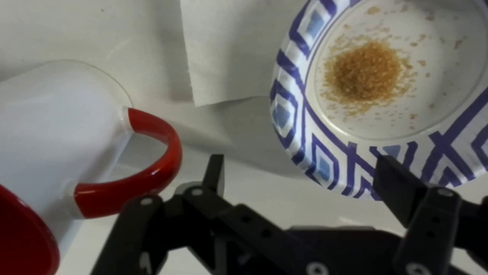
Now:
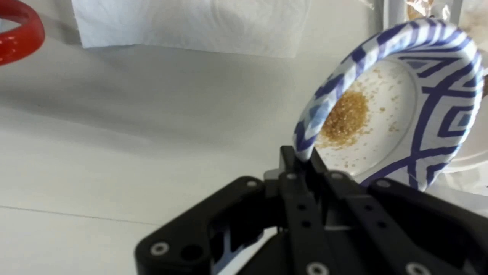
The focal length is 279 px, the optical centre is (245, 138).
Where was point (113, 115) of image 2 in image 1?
hidden
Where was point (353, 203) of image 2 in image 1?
on the gripper
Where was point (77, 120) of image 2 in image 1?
hidden
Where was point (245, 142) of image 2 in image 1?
hidden
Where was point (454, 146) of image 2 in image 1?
out of view
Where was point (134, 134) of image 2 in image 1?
hidden
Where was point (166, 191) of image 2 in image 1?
out of view
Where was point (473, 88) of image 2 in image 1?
out of view
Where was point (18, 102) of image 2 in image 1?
hidden
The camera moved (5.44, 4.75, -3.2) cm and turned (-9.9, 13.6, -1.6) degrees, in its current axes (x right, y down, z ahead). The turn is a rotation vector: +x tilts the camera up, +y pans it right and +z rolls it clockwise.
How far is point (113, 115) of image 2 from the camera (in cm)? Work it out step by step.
In image 1: hidden, so can't triangulate
Depth by eye ≈ 28.9 cm
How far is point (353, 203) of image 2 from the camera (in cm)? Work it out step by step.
In image 1: it moves with the camera, so can't triangulate
Depth by eye ≈ 10.1 cm
